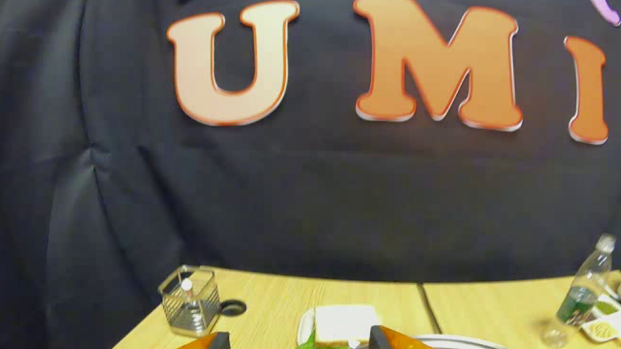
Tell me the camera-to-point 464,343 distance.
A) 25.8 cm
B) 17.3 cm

A

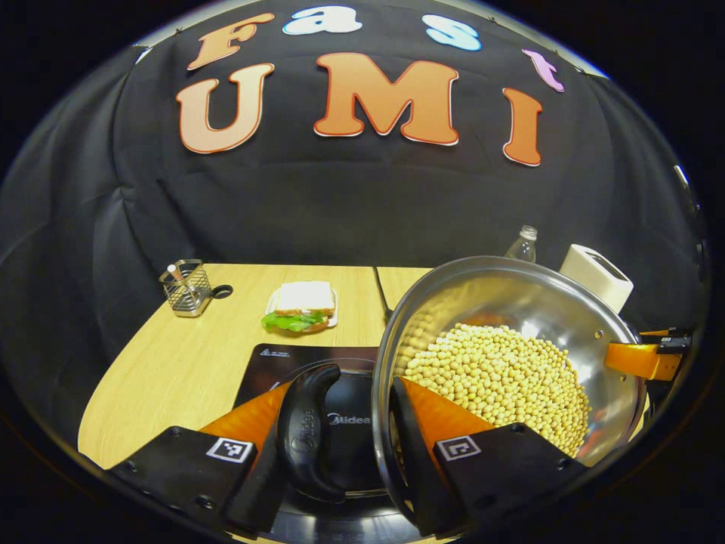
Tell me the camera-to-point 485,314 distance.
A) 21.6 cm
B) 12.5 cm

A

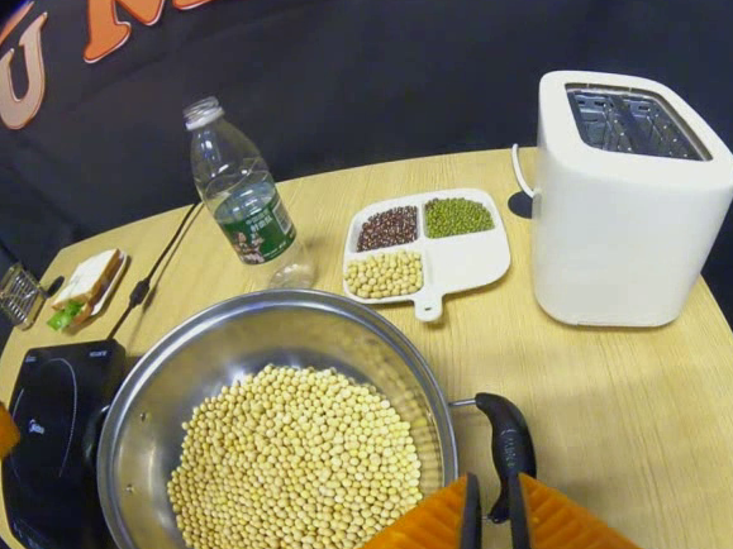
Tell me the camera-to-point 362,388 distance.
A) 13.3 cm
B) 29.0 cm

B

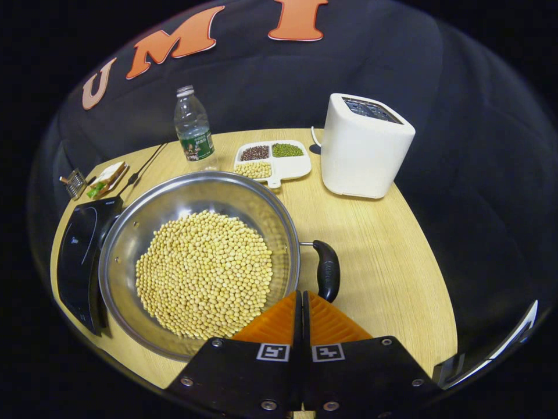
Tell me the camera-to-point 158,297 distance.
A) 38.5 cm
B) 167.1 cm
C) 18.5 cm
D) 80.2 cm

C

